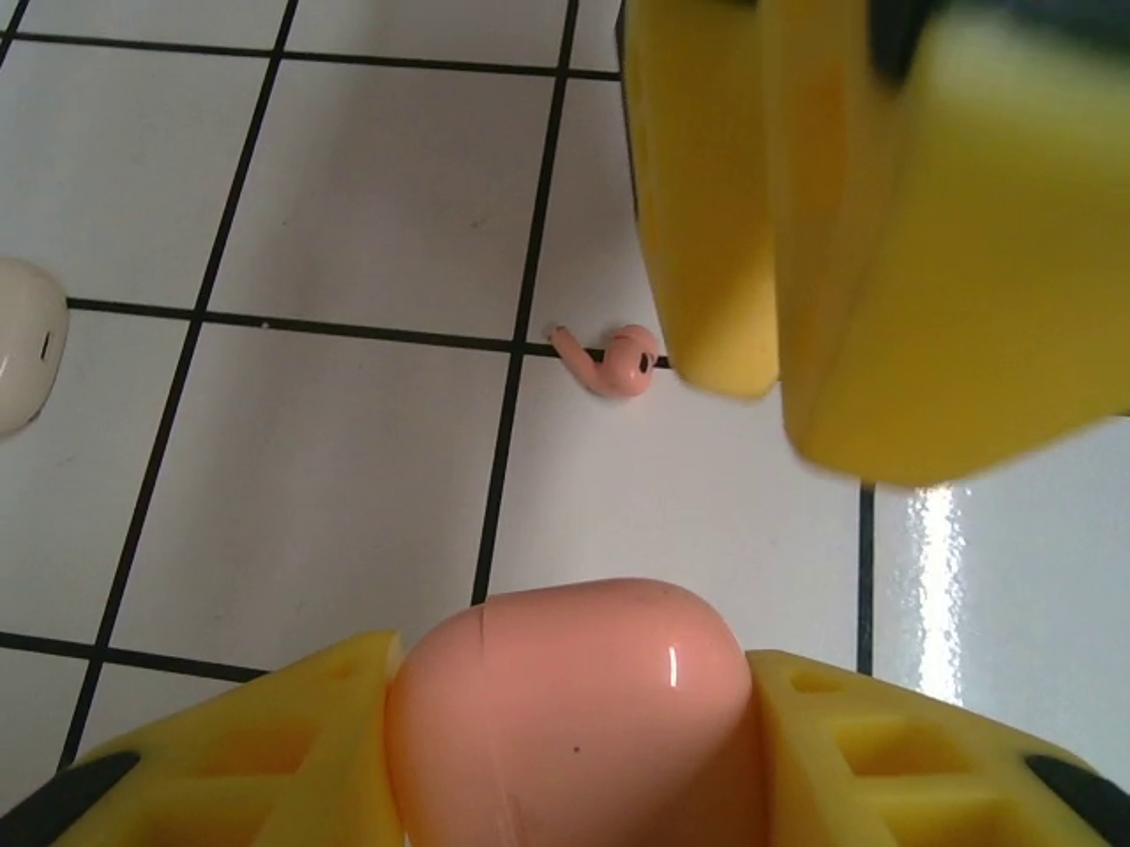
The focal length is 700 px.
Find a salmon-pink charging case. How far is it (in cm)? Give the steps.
Pixel: (574, 715)
Edges: (387, 712), (751, 712)
Apparent size = 751 - 387 = 364 px
Actual size ≈ 4.0 cm
Distance from the camera = focal length × actual size / apparent size = 700 × 4.0 / 364 = 7.7 cm
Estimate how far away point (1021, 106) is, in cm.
3.6
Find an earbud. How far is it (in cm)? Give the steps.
Pixel: (625, 369)
Edges: (562, 360), (655, 360)
Apparent size = 655 - 562 = 93 px
Actual size ≈ 2.7 cm
Distance from the camera = focal length × actual size / apparent size = 700 × 2.7 / 93 = 20.3 cm
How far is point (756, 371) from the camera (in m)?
0.109
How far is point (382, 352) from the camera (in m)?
0.207
